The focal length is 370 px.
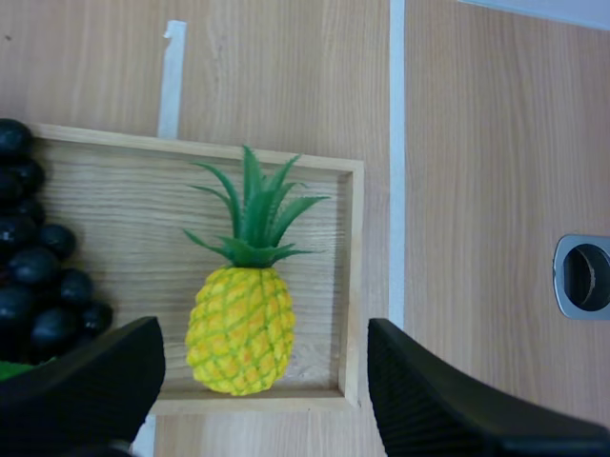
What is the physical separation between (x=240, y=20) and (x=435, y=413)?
28.2 centimetres

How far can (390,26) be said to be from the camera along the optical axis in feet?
0.947

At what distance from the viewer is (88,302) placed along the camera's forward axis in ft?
0.662

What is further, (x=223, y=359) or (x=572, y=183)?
(x=572, y=183)

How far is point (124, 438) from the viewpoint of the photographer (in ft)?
0.299

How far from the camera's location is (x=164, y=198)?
0.770ft

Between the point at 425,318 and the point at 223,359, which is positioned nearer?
the point at 223,359

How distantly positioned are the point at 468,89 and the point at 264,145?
17.4 cm

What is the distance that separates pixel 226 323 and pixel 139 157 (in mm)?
126

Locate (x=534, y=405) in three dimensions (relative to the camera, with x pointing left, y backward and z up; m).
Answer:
(-0.040, -0.065, -0.031)

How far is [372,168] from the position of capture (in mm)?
275

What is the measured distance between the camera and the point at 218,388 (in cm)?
18.4

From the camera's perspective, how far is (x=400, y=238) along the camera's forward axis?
0.898 feet

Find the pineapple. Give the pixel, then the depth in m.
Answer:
(240, 325), 0.179 m

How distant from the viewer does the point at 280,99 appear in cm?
26.5

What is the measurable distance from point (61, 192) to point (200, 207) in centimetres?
8.3

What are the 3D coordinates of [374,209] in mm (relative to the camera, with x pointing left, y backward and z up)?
(-49, -272, 16)

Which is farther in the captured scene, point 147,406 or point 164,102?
point 164,102
